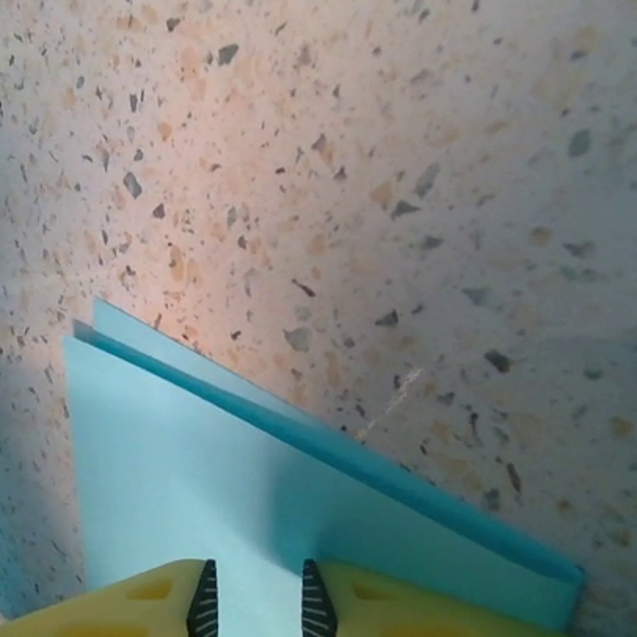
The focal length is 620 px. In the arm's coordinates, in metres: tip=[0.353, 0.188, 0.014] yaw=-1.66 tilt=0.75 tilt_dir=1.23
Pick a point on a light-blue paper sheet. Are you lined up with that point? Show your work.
Light-blue paper sheet: at (198, 465)
Going straight down, the gripper lands at: (289, 568)
Gap right in the picture ≈ -0.020 m
Gap up in the picture ≈ 0.012 m
Picture right, in the arm's axes = (cos(yaw), sin(yaw)) = (cos(-1.66), sin(-1.66)) = (-0.089, -0.996)
Picture up, in the arm's axes = (-sin(yaw), cos(yaw)) = (0.996, -0.089)
Move = gap right × picture right + gap up × picture up = -0.020 × (-0.089, -0.996) + 0.012 × (0.996, -0.089) = (0.014, 0.019) m
New position = tip + move = (0.353, 0.188) + (0.014, 0.019) = (0.367, 0.207) m
Distance to move = √(0.014² + 0.019²) = 0.024 m
Lined up (within 0.02 m)? 0.024 ≥ 0.02, so no
